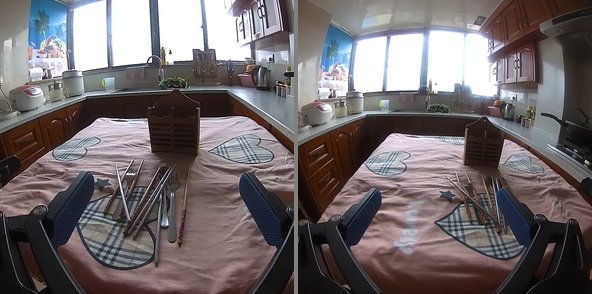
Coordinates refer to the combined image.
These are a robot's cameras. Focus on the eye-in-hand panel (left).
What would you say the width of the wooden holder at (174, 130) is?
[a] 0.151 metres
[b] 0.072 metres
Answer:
a
